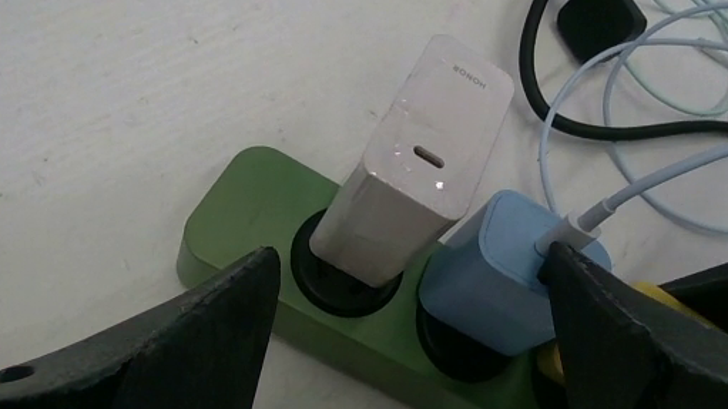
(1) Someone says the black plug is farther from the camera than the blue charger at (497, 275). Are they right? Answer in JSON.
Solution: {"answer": "yes"}
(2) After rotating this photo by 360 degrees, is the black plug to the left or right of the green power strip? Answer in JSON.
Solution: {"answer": "right"}
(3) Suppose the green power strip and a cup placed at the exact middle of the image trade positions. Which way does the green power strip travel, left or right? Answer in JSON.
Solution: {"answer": "right"}
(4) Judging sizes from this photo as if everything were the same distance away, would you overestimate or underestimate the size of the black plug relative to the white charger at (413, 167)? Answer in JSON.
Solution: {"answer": "underestimate"}
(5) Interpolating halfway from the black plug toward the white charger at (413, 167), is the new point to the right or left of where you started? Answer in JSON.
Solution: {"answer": "left"}
